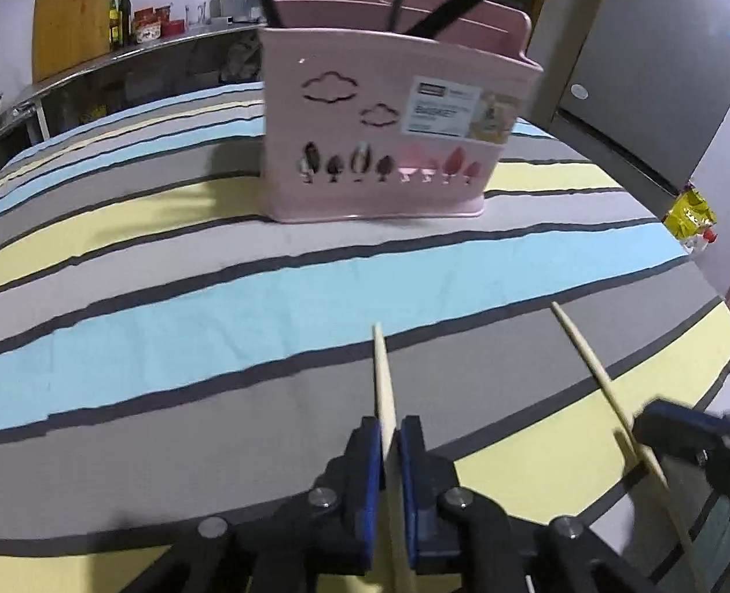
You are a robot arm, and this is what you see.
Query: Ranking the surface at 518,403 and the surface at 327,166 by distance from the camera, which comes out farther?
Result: The surface at 327,166
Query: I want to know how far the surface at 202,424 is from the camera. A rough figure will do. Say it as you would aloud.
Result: One hundred fourteen millimetres
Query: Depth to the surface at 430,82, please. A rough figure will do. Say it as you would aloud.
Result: One hundred fifty millimetres
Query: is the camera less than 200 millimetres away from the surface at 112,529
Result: Yes
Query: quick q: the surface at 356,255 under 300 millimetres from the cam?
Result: Yes
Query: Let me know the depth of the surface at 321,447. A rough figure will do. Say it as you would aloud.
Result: One hundred fifteen millimetres
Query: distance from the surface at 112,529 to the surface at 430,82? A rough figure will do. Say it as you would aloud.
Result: Two hundred thirty-one millimetres
